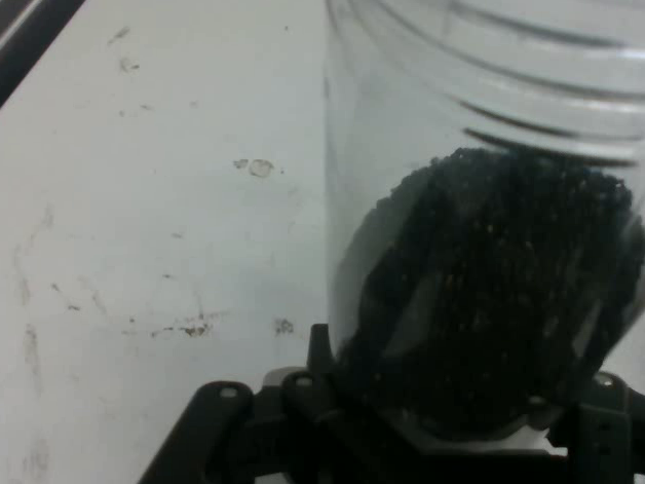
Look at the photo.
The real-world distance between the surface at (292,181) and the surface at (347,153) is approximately 0.039 metres.
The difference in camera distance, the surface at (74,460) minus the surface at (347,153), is -0.106 metres.
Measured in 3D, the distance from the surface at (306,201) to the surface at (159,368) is 0.102 metres.
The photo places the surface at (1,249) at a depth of 0.281 metres.
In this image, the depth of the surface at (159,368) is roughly 0.238 metres.
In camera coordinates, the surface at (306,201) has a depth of 0.292 metres.
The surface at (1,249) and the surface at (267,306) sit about 0.127 metres from each other.
